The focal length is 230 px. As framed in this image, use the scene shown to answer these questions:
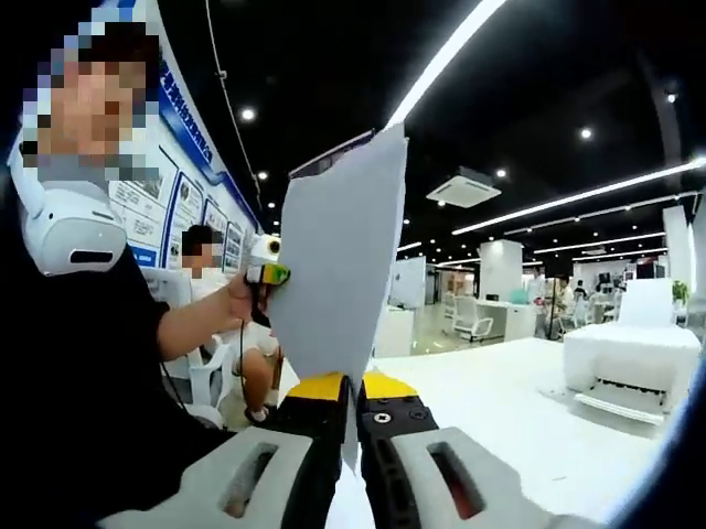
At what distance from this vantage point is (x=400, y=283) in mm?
3113

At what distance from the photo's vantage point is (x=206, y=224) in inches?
95.59

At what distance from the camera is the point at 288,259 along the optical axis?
0.914 ft

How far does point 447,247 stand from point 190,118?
5.447m

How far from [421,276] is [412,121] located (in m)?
1.860

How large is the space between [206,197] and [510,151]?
156.49 inches

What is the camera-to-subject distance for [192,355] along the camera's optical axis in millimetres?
593

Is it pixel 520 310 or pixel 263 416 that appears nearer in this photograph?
pixel 263 416

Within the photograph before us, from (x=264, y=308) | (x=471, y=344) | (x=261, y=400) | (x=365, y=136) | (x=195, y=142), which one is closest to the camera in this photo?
(x=264, y=308)

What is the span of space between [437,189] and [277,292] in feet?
11.484

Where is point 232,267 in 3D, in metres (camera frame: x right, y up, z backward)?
(-2.121, 0.010, -3.737)

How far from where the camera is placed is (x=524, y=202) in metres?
3.527

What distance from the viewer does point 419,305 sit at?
2639 millimetres

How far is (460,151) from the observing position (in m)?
2.675

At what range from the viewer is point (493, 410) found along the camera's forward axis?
33.5cm

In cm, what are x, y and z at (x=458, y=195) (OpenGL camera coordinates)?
(171.4, 116.6, -334.2)

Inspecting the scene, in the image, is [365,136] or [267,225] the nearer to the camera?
[365,136]

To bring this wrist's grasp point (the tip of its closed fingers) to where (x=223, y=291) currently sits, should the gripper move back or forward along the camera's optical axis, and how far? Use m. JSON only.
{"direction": "forward", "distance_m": 0.274}

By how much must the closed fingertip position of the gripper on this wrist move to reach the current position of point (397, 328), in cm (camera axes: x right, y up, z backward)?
(42.9, -53.5, -203.2)

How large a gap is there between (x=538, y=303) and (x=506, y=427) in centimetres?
409.2

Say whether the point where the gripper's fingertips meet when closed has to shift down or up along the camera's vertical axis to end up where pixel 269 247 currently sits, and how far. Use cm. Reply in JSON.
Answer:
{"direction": "up", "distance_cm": 9.1}

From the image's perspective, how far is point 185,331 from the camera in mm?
361

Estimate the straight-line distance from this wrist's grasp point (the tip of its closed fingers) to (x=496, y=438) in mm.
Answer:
336

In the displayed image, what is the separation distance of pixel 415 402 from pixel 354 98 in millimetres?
2699

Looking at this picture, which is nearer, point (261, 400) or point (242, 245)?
point (261, 400)

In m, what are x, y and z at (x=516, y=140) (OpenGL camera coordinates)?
(2.117, 1.639, -2.084)

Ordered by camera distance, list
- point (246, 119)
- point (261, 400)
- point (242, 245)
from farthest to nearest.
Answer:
point (242, 245) > point (246, 119) > point (261, 400)
